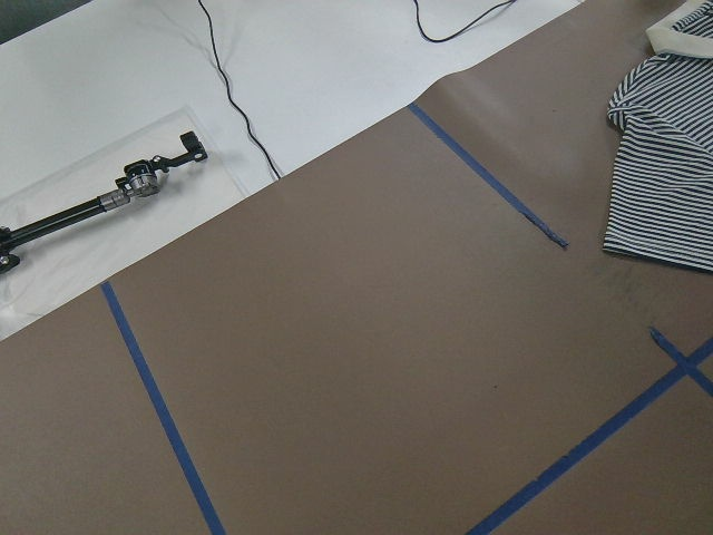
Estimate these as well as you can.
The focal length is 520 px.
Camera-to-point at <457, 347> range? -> 18.8in
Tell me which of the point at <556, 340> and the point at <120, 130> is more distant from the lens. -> The point at <120, 130>
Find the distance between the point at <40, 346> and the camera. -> 20.7in
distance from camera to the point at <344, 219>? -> 22.0in
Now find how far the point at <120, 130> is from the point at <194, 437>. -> 21.5in
